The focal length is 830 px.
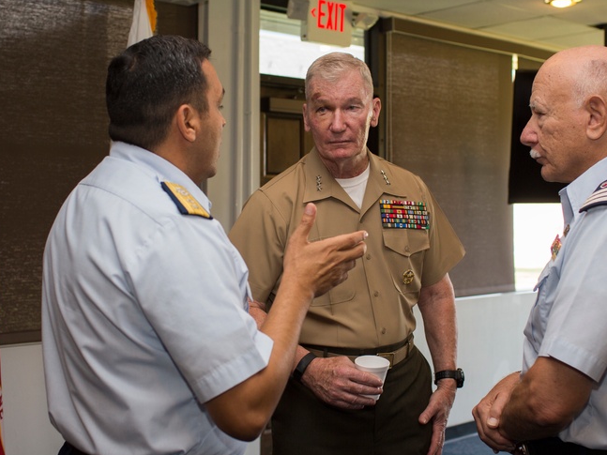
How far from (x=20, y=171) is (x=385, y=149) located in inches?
86.5

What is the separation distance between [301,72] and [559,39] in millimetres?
2100

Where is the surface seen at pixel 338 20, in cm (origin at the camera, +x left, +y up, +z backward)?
(-19, 114, -457)

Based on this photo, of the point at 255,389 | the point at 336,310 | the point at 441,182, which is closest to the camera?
the point at 255,389

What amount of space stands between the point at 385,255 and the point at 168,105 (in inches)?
39.9

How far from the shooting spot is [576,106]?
1701mm

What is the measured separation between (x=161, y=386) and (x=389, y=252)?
1059 millimetres

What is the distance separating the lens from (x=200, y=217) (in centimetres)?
137

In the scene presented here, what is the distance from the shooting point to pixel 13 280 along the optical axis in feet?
11.5

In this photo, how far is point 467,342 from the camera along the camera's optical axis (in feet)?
17.5

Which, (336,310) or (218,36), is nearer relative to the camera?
(336,310)

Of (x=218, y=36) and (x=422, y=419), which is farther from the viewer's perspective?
(x=218, y=36)

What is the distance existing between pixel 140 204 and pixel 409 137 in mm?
3860

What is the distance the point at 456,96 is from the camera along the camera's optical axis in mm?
5373

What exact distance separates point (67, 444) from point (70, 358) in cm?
19

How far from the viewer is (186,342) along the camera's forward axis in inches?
50.8

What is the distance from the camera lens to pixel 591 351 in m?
1.48

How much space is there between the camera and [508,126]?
572 centimetres

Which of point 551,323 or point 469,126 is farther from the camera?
point 469,126

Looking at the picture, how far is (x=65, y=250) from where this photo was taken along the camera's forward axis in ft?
4.70

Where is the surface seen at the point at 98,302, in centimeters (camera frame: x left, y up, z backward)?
(33, -12, -135)

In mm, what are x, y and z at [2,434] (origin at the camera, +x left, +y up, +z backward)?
(1070, -737, -3000)

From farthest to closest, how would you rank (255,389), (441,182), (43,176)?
(441,182)
(43,176)
(255,389)
